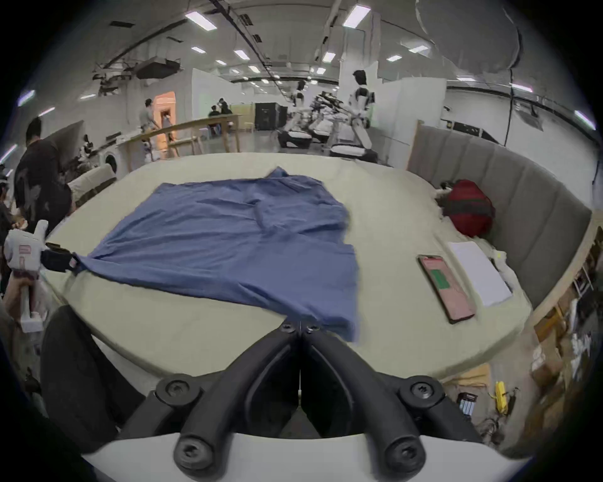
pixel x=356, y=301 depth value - 24.5 cm
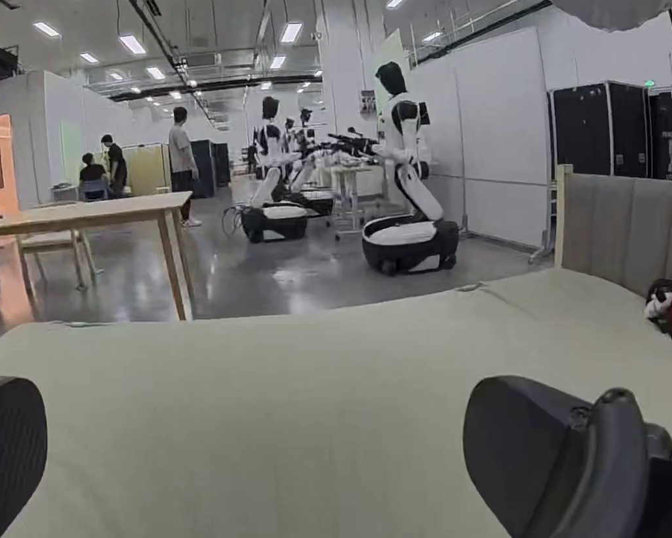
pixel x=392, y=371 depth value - 82.3 cm
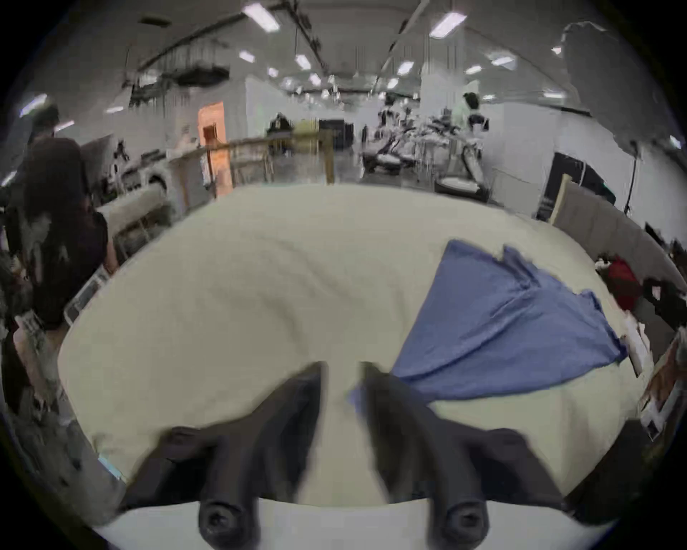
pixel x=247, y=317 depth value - 24.9 cm
